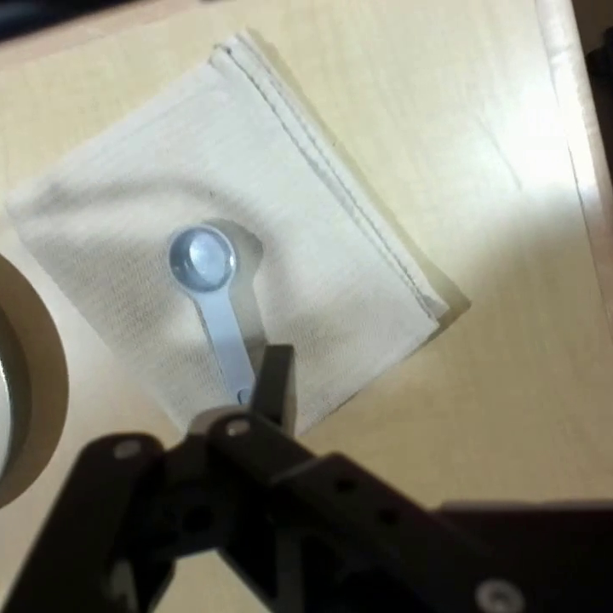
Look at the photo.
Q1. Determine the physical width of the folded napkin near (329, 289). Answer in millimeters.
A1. approximately 191 millimeters

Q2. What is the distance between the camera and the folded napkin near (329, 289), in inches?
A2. approximately 15 inches

